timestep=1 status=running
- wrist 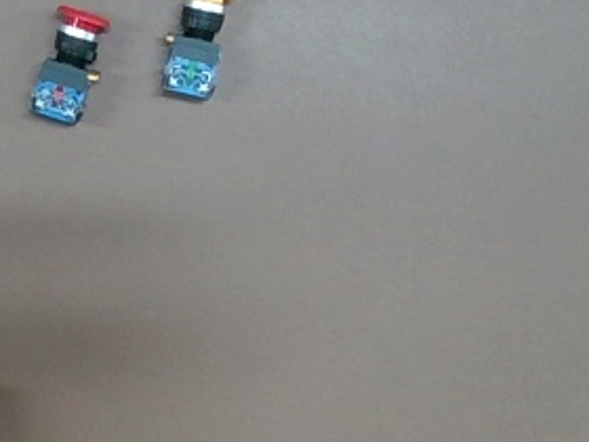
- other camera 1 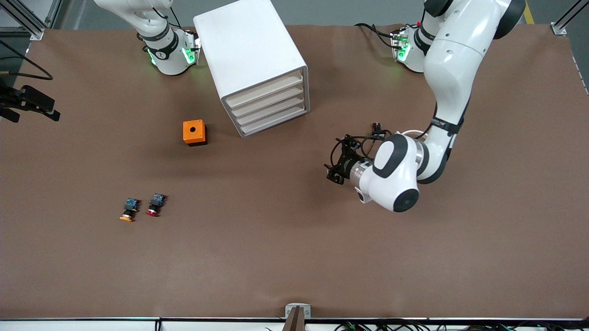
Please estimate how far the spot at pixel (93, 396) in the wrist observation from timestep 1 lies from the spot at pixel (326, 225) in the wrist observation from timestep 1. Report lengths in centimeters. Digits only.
22.0

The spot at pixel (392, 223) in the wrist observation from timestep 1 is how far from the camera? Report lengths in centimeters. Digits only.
62.0

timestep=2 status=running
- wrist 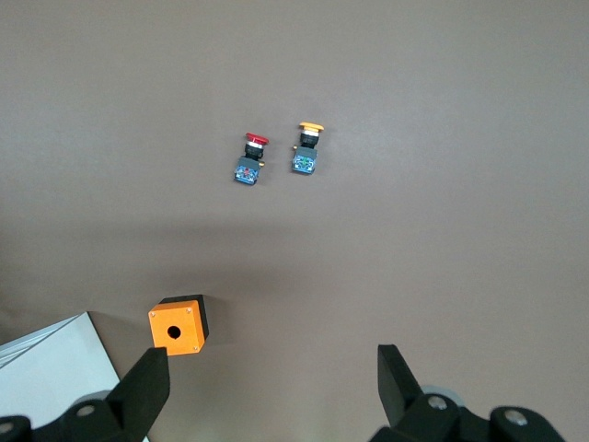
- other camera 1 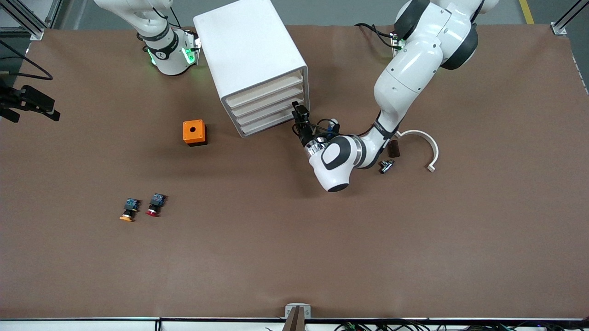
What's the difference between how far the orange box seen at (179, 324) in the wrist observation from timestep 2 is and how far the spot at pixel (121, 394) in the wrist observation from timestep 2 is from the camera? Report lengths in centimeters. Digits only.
45.2

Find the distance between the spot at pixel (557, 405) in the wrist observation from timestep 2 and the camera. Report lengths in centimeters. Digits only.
64.7

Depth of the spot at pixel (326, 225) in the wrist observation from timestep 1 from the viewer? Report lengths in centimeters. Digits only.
61.4

